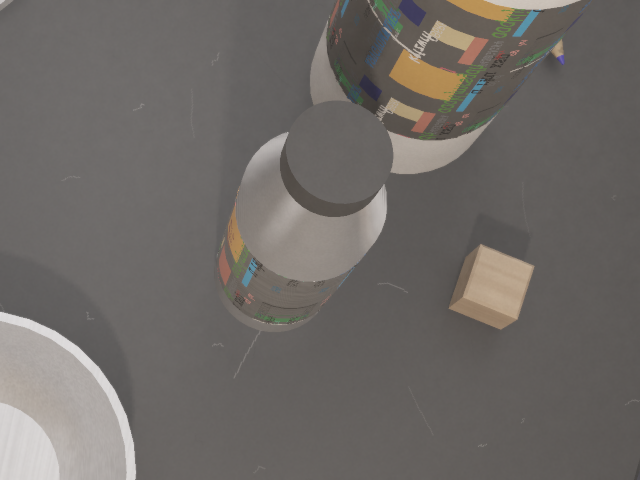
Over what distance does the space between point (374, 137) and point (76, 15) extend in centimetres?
19.6

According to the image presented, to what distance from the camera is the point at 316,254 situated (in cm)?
35.4

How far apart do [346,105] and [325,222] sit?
3.5 centimetres

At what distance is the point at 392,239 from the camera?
475 millimetres

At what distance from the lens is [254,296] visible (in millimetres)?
412

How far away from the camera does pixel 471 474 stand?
17.91 inches

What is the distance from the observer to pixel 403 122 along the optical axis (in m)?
0.43

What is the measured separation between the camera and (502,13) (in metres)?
0.34

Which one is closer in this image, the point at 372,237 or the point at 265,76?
the point at 372,237

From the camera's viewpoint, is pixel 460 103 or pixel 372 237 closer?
pixel 372 237

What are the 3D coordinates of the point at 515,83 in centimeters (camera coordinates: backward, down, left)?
(-40.6, -5.3, -6.7)

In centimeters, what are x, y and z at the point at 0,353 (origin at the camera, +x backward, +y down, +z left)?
(-41.9, 4.0, 11.3)

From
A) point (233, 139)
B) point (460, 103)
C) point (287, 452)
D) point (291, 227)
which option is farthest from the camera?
point (233, 139)

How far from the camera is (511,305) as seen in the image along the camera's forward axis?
451mm

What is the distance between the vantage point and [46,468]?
1.397 feet

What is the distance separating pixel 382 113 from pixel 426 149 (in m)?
0.03

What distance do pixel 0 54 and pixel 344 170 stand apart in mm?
202
